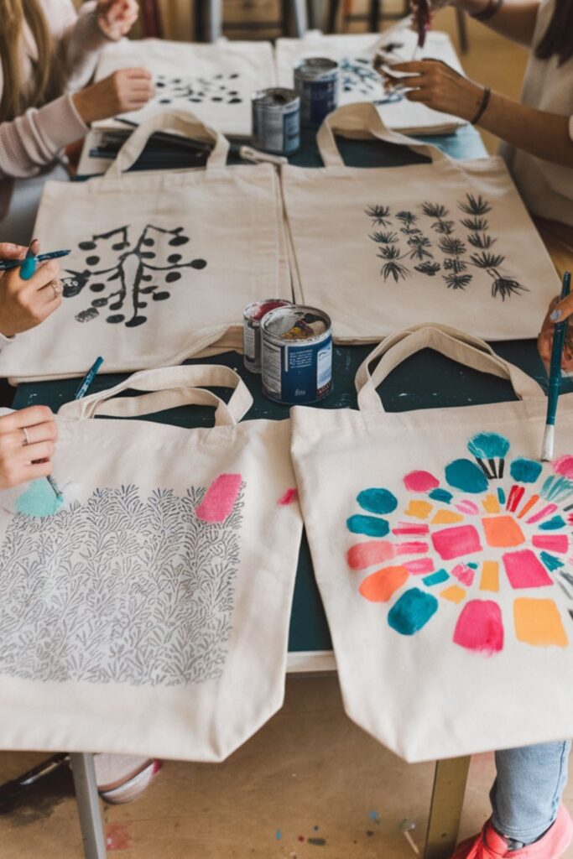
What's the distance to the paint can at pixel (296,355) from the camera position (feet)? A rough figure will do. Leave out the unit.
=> 5
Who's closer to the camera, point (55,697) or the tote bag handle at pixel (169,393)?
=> point (55,697)
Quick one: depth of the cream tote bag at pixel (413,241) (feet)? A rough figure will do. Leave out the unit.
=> 6
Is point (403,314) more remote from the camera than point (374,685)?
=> Yes
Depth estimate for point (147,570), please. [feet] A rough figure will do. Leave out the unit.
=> 4
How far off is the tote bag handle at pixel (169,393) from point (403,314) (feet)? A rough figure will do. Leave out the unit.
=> 1
